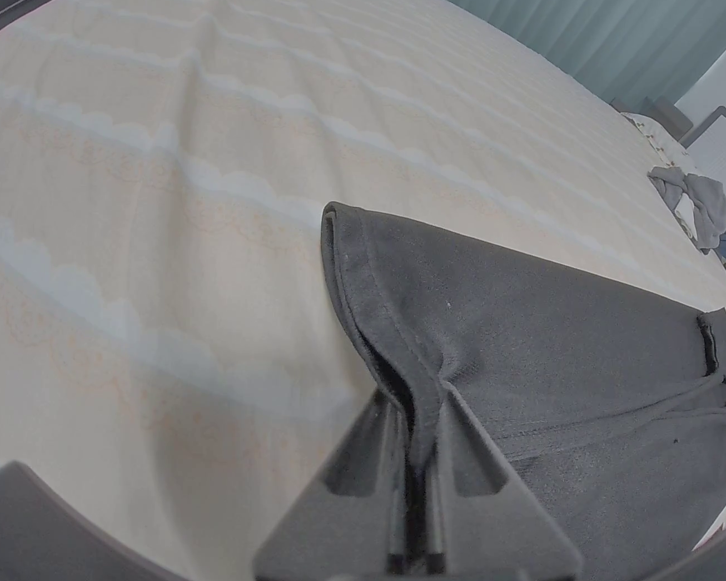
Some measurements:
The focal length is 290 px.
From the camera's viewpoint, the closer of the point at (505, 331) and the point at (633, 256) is the point at (505, 331).
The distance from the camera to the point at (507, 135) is 23.8 cm.
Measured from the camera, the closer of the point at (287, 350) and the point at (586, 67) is the point at (287, 350).
